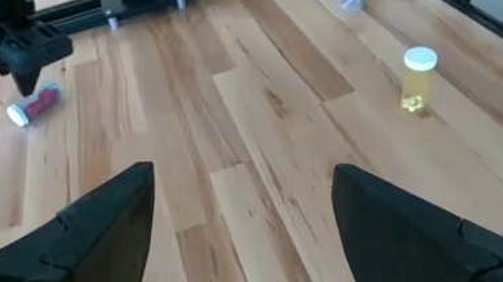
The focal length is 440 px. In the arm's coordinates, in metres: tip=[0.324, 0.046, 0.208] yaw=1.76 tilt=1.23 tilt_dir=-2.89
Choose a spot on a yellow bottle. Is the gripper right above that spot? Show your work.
Yellow bottle: pixel (419, 78)
Where the gripper would land: below the picture
Error right in the picture ≈ 0.147 m
Error up in the picture ≈ 0.249 m
Picture right, in the arm's axes = (cos(yaw), sin(yaw)) = (cos(1.76), sin(1.76)) = (-0.188, 0.982)
Picture up, in the arm's axes = (-sin(yaw), cos(yaw)) = (-0.982, -0.188)
Move = error right * picture right + error up * picture up = 0.147 * (-0.188, 0.982) + 0.249 * (-0.982, -0.188) = (-0.272, 0.098) m
New position = tip + move = (0.324, 0.046) + (-0.272, 0.098) = (0.052, 0.144) m
Distance to move = sqrt((-0.272)^2 + 0.098^2) = 0.289 m
Lined up (within 0.02 m)? 0.289 >= 0.02, so no
